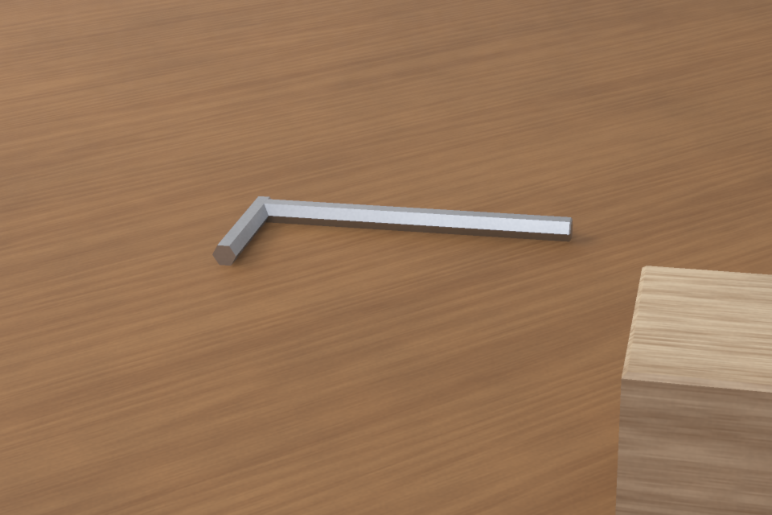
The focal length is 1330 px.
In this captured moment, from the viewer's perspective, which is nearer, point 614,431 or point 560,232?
point 614,431

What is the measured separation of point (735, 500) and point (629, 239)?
0.129 meters

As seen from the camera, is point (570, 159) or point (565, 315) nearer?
point (565, 315)

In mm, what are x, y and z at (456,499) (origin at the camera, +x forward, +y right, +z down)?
(245, 13, 44)

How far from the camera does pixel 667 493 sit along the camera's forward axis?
9.01 inches

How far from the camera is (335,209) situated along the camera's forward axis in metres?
0.358

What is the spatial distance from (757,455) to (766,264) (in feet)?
0.386

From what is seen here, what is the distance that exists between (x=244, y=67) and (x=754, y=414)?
12.52 inches

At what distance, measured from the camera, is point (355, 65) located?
19.52 inches

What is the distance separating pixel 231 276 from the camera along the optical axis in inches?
13.19

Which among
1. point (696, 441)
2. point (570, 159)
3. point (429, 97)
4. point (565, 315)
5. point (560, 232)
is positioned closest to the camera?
point (696, 441)

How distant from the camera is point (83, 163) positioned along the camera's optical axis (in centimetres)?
41.2

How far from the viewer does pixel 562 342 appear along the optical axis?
0.298m

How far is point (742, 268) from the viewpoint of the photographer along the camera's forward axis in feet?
1.078

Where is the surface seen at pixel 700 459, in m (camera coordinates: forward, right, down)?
(0.224, 0.053, 0.034)

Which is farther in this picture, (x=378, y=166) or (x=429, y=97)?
(x=429, y=97)

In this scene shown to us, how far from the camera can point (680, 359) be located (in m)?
0.225

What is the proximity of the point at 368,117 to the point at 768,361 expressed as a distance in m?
0.238

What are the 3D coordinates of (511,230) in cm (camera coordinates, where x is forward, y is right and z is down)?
(34.7, 3.3, -0.7)

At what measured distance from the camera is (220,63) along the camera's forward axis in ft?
1.657

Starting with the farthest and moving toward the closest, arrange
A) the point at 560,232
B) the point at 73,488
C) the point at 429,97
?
the point at 429,97, the point at 560,232, the point at 73,488

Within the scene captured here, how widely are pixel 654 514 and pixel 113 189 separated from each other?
214mm
